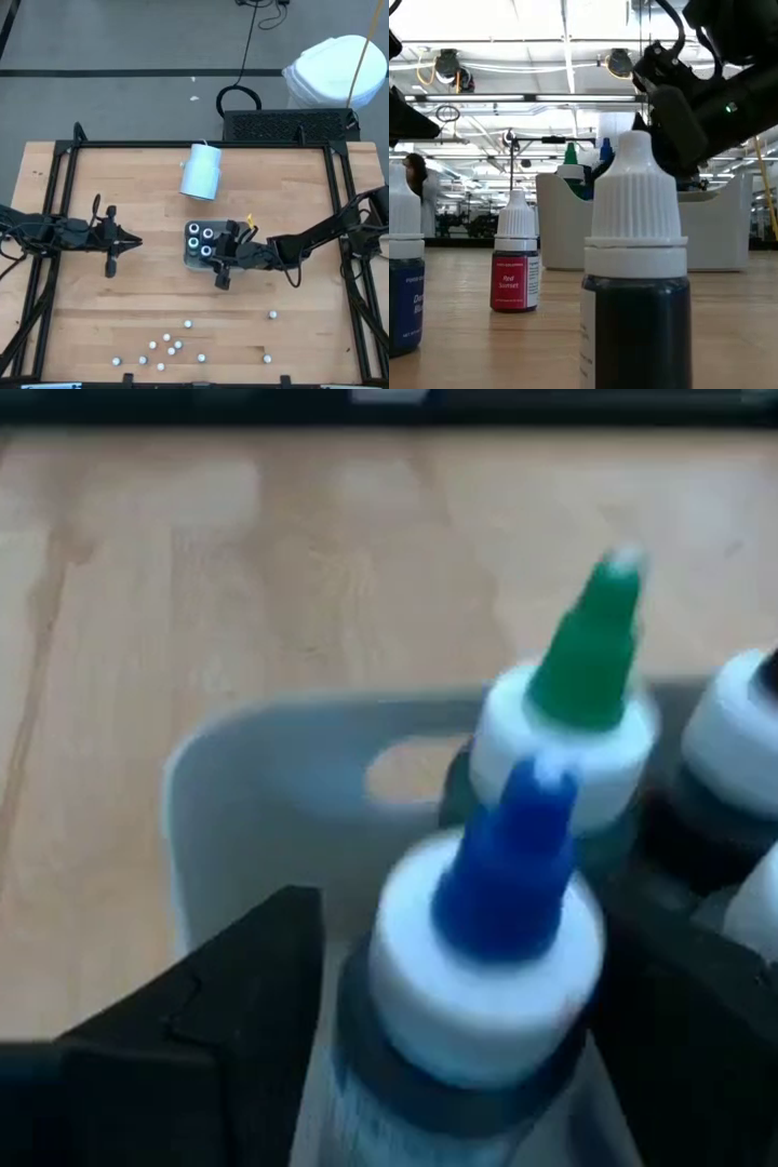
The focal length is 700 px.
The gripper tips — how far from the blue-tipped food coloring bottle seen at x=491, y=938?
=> 3.4 cm
